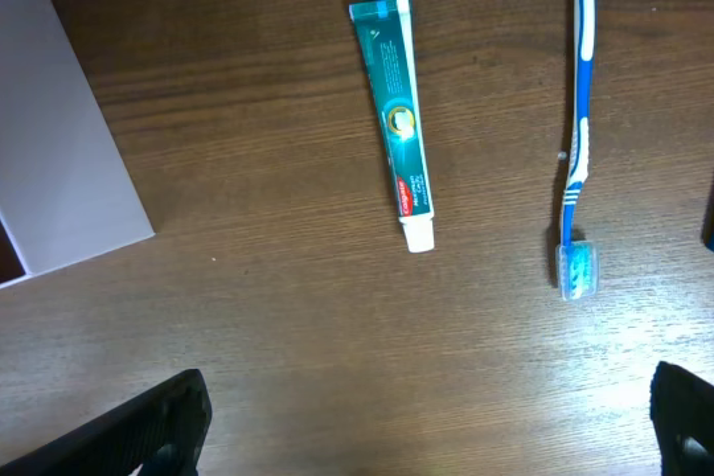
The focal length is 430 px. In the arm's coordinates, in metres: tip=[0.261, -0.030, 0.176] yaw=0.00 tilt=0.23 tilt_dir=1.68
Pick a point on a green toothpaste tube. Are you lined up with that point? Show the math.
Green toothpaste tube: pixel (381, 19)
Where the gripper would land: (422, 239)
Gap right in the picture ≈ -0.024 m
Gap up in the picture ≈ 0.126 m
Picture right, in the arm's axes = (cos(yaw), sin(yaw)) = (cos(0.00), sin(0.00)) = (1.000, 0.000)
Picture up, in the arm's axes = (-sin(yaw), cos(yaw)) = (0.000, 1.000)
Move = gap right × picture right + gap up × picture up = -0.024 × (1.000, 0.000) + 0.126 × (0.000, 1.000) = (-0.024, 0.126) m
Target = tip + move = (0.261, -0.030) + (-0.024, 0.126) = (0.237, 0.096) m
Length of the move = √((-0.024)² + 0.126²) = 0.128 m
Lined up (within 0.02 m)? 0.128 ≥ 0.02, so no
